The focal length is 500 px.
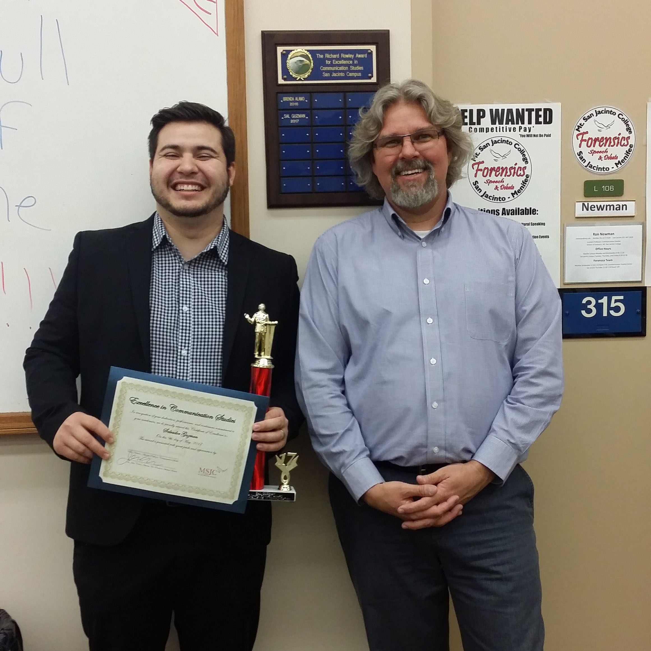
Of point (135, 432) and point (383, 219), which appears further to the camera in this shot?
point (383, 219)

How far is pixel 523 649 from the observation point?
1.10 m

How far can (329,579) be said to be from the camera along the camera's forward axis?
1.48 m

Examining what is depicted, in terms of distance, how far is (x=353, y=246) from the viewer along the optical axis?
122 centimetres

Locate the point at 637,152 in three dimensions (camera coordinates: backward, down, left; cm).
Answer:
(-153, -52, -95)

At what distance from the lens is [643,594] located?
1612mm

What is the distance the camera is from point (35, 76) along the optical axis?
1.31m

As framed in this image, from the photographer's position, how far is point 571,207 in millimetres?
1527

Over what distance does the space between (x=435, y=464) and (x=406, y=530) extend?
163 mm

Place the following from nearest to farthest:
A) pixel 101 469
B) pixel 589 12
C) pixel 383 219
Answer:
pixel 101 469, pixel 383 219, pixel 589 12

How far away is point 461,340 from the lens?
1.13 meters

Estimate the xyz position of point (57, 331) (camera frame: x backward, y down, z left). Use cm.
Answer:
(-116, 1, 62)

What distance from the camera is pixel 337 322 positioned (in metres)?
1.18

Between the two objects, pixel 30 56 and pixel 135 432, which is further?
pixel 30 56

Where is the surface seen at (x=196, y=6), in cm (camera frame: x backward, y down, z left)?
(-131, -83, 34)

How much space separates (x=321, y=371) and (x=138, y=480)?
45 centimetres

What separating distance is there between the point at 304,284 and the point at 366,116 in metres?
0.45

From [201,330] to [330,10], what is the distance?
3.05 feet

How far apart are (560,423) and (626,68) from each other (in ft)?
3.60

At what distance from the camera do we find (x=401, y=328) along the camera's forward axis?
114 centimetres

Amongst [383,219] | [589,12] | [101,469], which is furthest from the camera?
[589,12]

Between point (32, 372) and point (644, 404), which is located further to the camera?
point (644, 404)

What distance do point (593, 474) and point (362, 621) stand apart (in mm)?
848
